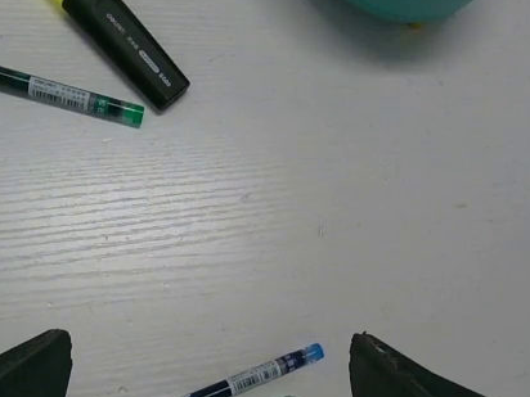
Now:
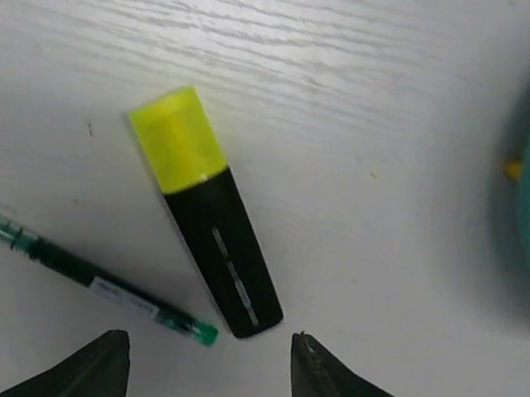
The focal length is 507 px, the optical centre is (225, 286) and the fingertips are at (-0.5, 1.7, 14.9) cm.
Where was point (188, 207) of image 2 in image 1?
[83, 2]
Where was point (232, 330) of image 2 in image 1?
[153, 100]
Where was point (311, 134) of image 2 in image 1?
out of view
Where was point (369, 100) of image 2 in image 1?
out of view
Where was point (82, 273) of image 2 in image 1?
[20, 81]
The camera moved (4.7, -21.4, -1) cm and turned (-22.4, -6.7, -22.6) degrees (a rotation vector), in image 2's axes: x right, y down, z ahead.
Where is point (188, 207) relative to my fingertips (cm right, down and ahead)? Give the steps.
Same point in image 1: (83, 2)
Lens distortion: small
Without the rotation = (83, 2) rotated by (22.4, 6.7, 22.6) degrees = (315, -383)
Parallax in y = -383 - 207 = -590 px
Pixels from centre = -383 - 286 = -669 px
Depth = (focal length * move down - pixels from centre * move ahead) / parallax = (507 * (-21.4) - (-669) * (-1)) / (-590) = (-10849.8 - 669) / (-590) = -11518.8 / (-590) = 19.5 cm
Right of the camera = (x - centre x) * depth / focal length = (188 - 225) * 19.5 / 507 = -1.4 cm
Down from the camera = (y - centre y) * depth / focal length = (207 - 286) * 19.5 / 507 = -3.0 cm
From the fingertips = (right, down, depth) - fingertips = (-1.4, -3.0, 19.5) - (-0.5, 1.7, 14.9) = (-0.9, -4.7, 4.6) cm
Between the fingers? no
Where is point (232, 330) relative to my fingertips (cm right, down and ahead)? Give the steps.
Same point in image 1: (153, 100)
Lens distortion: small
Without the rotation = (153, 100) rotated by (22.4, 6.7, 22.6) degrees = (345, -179)
Parallax in y = -179 - 330 = -509 px
Pixels from centre = -179 - 286 = -465 px
Depth = (focal length * move down - pixels from centre * move ahead) / parallax = (507 * (-21.4) - (-465) * (-1)) / (-509) = (-10849.8 - 465) / (-509) = -11314.8 / (-509) = 22.2 cm
Right of the camera = (x - centre x) * depth / focal length = (232 - 225) * 22.2 / 507 = 0.3 cm
Down from the camera = (y - centre y) * depth / focal length = (330 - 286) * 22.2 / 507 = 1.9 cm
From the fingertips = (right, down, depth) - fingertips = (0.3, 1.9, 22.2) - (-0.5, 1.7, 14.9) = (0.8, 0.2, 7.3) cm
Between the fingers? no
